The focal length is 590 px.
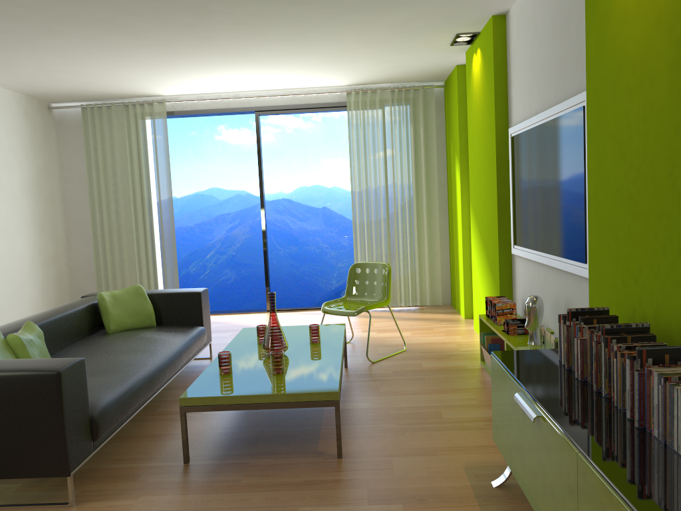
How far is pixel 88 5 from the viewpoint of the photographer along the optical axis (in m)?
3.81

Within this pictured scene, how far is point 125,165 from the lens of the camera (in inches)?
275

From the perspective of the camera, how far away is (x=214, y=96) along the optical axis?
701cm

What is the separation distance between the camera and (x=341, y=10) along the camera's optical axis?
415 centimetres

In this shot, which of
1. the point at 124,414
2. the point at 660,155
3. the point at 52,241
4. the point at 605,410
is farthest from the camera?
the point at 52,241

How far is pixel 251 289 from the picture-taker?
1335 centimetres

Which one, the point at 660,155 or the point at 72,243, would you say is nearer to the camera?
the point at 660,155

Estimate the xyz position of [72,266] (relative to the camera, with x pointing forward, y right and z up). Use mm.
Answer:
(7241, -3286, -135)

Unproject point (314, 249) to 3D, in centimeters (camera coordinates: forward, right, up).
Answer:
(1337, -58, 14)

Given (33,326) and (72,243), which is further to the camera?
(72,243)

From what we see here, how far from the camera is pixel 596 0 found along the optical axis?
101 inches

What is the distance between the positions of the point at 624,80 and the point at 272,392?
2.12 metres

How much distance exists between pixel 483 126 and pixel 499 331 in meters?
1.85

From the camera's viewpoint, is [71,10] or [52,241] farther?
[52,241]

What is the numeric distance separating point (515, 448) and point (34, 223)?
235 inches

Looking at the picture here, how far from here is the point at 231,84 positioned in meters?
6.41

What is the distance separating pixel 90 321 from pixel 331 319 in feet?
9.09

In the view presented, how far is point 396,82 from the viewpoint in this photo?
22.1 ft

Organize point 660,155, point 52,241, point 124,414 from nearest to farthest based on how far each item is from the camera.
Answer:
point 660,155, point 124,414, point 52,241

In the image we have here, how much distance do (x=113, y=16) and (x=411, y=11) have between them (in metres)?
2.08

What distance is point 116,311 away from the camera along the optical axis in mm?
4587

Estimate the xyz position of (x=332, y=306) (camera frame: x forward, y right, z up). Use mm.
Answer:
(5036, -65, -434)

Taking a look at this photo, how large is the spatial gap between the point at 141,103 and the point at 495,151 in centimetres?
434
